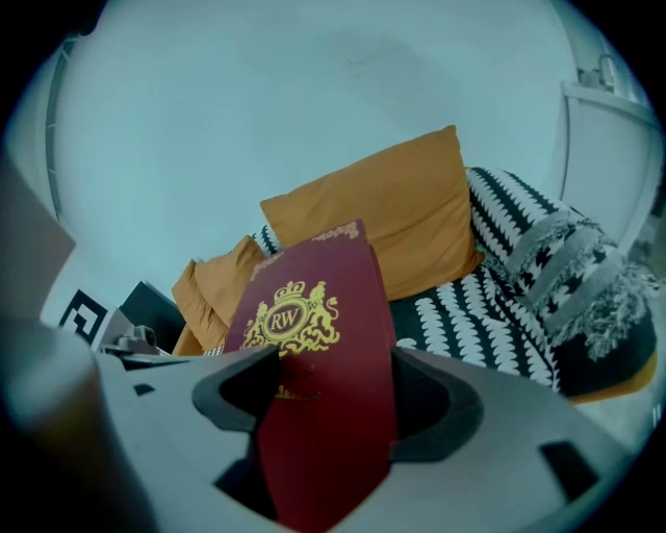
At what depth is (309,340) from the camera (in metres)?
0.091

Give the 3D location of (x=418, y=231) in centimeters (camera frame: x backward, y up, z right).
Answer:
(-31.4, 8.4, 18.6)

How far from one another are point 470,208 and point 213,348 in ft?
4.020

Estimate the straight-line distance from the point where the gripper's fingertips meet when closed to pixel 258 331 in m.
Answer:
0.051

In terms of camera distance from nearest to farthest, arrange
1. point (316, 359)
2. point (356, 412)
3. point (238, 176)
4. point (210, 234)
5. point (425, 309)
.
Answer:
point (356, 412) → point (316, 359) → point (425, 309) → point (238, 176) → point (210, 234)

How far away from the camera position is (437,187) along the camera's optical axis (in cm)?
27.4

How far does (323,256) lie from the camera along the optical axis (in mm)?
121

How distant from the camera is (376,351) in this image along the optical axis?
0.073 meters

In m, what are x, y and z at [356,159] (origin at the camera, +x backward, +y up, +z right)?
(-0.414, 0.333, 0.068)

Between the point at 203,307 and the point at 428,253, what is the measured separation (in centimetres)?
96.6

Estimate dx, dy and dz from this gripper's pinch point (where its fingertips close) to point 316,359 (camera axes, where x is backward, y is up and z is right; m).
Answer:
(0.025, 0.002, -0.003)

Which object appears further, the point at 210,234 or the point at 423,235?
the point at 210,234

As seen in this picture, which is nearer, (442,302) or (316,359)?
(316,359)

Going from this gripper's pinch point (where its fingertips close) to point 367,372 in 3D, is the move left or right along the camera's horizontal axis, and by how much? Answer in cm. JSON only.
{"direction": "right", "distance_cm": 2.4}

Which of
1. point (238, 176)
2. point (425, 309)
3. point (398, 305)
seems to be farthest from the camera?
point (238, 176)

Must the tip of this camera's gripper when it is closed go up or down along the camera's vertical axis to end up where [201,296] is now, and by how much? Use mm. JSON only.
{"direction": "down", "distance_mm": 77}

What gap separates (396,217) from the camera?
12.27 inches

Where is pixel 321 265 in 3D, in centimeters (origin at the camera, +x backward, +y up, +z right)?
(-11.7, 0.3, -1.0)

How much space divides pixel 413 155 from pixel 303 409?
1.395 feet

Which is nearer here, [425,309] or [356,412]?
[356,412]

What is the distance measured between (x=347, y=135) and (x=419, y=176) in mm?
254

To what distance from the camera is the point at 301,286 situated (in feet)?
0.375

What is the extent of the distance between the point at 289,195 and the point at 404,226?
0.285 meters

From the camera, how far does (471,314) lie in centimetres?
25.9

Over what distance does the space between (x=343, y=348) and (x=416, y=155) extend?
0.386 metres

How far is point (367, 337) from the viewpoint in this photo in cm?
7.9

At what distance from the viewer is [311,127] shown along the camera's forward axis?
1.167ft
